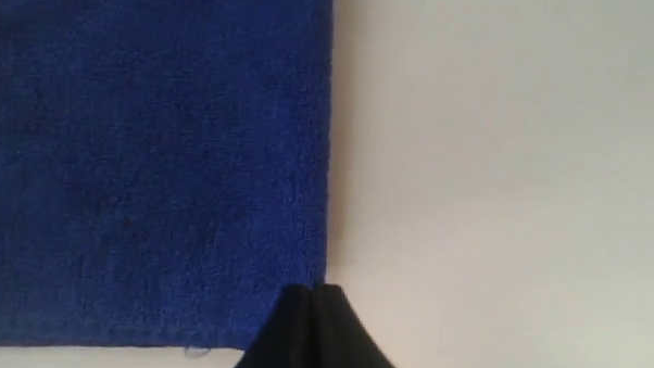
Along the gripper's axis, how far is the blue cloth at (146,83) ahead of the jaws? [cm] around 6.0 cm
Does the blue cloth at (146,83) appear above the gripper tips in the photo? yes
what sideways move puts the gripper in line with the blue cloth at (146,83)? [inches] 1.9 in to the left
